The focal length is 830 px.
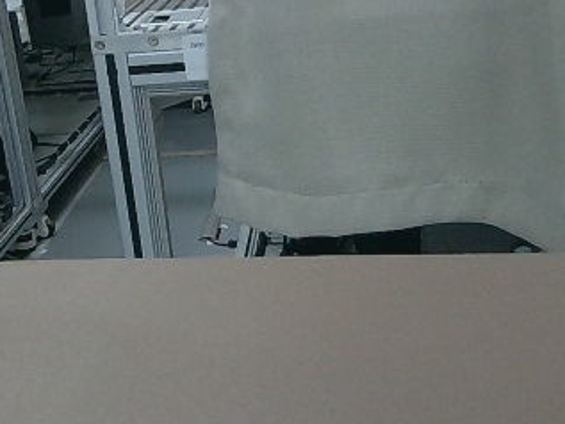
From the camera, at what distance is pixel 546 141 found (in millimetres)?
846

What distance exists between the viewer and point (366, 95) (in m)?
0.865

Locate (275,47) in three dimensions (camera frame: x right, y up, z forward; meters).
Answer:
(-0.007, 0.168, 0.838)

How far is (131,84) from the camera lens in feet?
2.916

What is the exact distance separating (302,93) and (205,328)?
0.612 m

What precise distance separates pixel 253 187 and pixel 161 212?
131 millimetres

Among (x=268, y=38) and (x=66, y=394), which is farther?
(x=268, y=38)

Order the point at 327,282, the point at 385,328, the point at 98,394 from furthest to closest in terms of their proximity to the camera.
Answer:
the point at 327,282 > the point at 385,328 > the point at 98,394

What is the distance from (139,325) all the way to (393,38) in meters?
0.632

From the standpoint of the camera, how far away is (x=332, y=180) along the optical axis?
2.945 feet

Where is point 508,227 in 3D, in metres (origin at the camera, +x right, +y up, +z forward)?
(0.238, -0.015, 0.913)

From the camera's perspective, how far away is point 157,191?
0.959m

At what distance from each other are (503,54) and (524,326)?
0.639m

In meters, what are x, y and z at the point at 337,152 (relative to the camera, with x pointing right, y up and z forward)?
(0.058, 0.064, 0.886)

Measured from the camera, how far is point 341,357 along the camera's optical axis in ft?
0.826

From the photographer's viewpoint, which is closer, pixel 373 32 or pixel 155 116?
pixel 373 32

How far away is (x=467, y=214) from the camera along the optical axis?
930 millimetres

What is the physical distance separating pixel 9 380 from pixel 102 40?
67.7 cm

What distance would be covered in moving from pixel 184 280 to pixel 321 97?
0.586 metres

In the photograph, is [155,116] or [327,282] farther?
[155,116]

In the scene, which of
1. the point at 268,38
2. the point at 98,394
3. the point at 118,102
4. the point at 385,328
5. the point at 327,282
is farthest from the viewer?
the point at 118,102

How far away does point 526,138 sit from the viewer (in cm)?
86.9

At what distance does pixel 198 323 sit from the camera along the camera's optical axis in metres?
0.272
